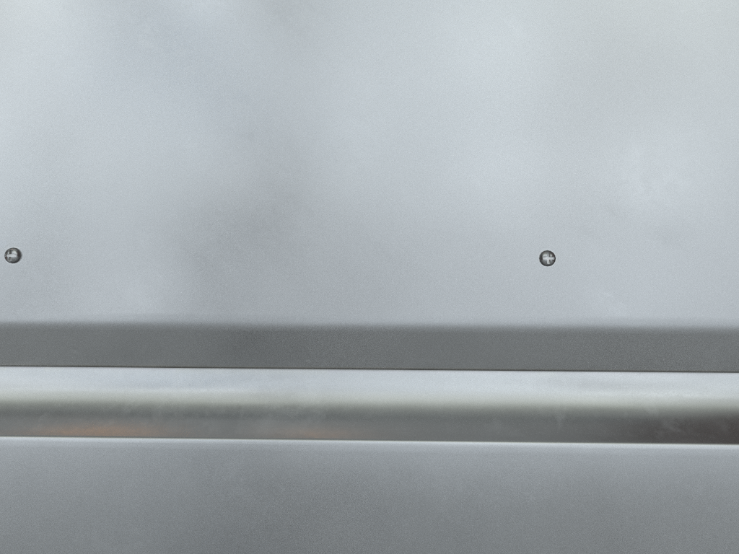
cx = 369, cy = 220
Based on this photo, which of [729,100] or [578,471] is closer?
[578,471]

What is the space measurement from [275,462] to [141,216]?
15 cm

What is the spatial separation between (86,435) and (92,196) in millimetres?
124

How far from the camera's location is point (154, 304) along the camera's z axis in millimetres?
337

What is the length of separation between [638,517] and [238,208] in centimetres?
25

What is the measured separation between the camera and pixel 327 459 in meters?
0.32

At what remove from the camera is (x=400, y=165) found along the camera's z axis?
342 mm

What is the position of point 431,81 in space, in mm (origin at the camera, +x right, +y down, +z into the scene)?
(34, -75, 346)

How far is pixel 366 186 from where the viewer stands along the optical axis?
0.34 m

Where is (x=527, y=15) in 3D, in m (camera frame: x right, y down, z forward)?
(0.09, -0.11, 0.35)

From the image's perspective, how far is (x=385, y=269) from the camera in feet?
1.11

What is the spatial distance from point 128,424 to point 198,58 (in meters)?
0.20

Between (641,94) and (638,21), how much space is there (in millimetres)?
41

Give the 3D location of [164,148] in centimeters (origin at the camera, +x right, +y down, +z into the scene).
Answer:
(-11, -4, 35)

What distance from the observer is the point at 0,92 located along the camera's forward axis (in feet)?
1.15

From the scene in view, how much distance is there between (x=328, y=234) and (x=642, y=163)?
0.17 meters

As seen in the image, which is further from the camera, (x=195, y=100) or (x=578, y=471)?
(x=195, y=100)

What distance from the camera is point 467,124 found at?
344 millimetres

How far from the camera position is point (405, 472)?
32cm

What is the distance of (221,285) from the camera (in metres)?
0.34
